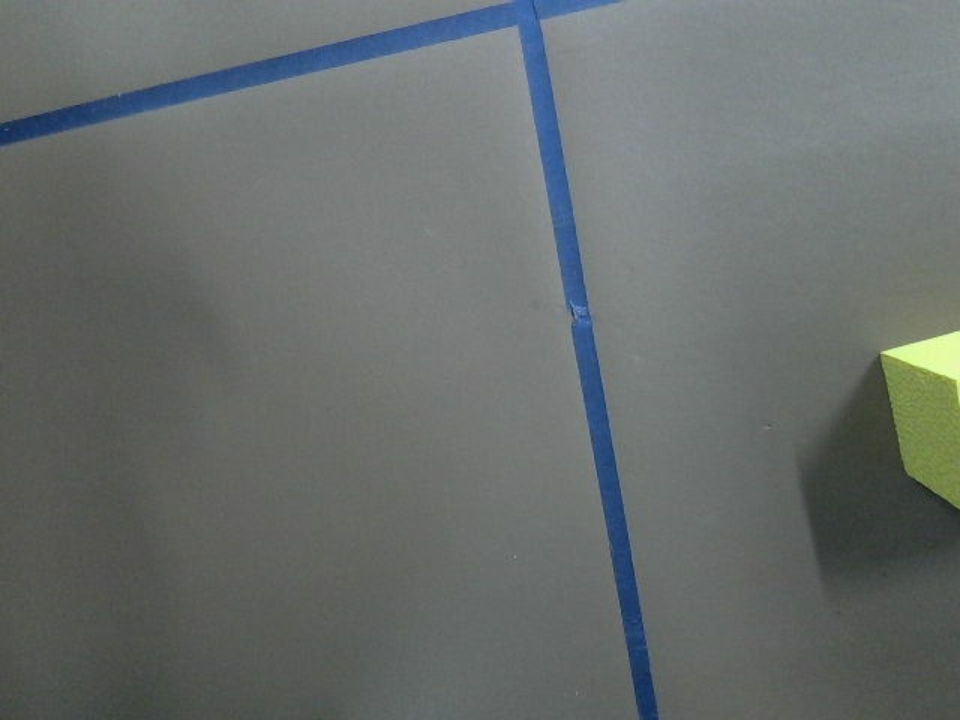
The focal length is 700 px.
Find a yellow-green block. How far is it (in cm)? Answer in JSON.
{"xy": [921, 371], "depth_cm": 28.3}
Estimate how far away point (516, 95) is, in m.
0.306
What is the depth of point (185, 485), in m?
0.348
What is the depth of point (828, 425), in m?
0.323
